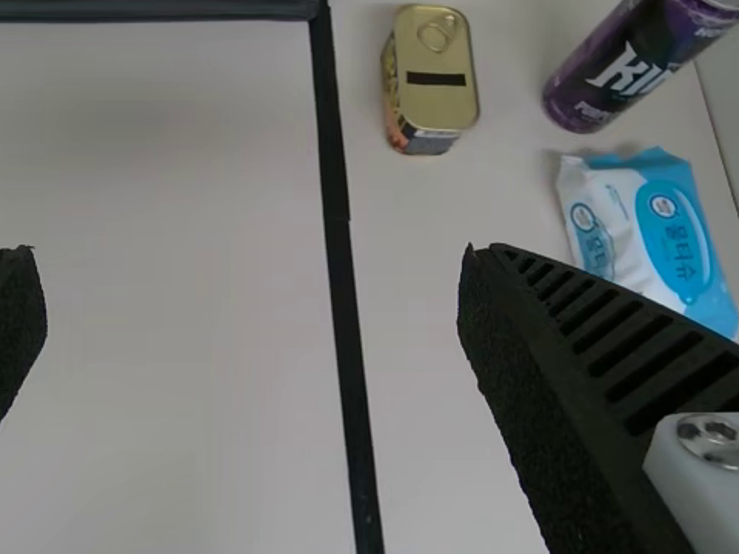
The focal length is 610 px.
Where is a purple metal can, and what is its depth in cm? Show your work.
Position in the image: (641, 56)
Opposite edges: (621, 2), (684, 65)
Size in the image = sqrt((684 - 621)**2 + (65 - 2)**2) = 89 px
Actual size ~ 5.5 cm
Depth = focal length * actual size / size in the image = 610 * 5.5 / 89 = 37.7 cm
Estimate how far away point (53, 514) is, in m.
0.359
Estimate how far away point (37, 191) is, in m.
0.418
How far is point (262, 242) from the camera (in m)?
0.422
